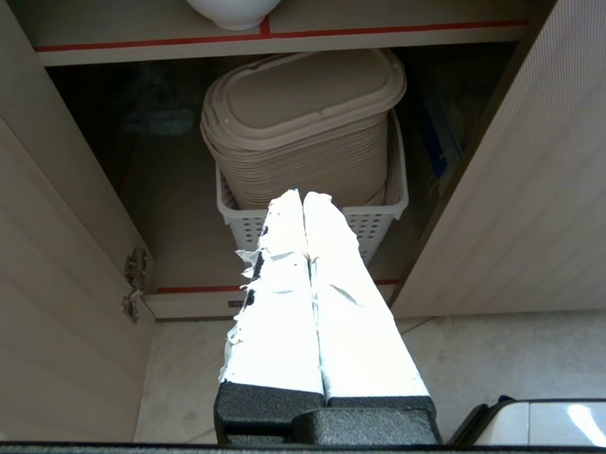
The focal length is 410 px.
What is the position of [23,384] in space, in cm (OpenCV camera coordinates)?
(-24.8, 14.0, 33.8)

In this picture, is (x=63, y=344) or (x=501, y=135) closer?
(x=501, y=135)

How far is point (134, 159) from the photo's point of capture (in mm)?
852

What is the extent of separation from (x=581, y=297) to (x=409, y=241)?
0.273 meters

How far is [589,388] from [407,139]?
0.500 m

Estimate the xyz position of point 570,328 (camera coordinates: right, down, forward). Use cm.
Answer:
(46.6, 17.8, 75.1)

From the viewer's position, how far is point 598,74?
0.305 metres

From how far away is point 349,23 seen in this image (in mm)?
400

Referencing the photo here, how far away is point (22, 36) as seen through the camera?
35.2 centimetres

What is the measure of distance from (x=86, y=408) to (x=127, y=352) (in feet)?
0.394

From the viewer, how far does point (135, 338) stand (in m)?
0.589

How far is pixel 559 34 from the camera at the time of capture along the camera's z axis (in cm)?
27.3

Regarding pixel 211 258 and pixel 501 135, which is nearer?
pixel 501 135

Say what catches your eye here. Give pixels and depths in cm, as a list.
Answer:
- steel hinge (136, 284): 58.2 cm
- white perforated basket (378, 223): 58.0 cm

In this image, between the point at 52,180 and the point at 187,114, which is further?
the point at 187,114

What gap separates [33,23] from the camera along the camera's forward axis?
0.386m

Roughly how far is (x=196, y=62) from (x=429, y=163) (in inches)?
22.30

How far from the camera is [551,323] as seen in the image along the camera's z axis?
75.5 cm
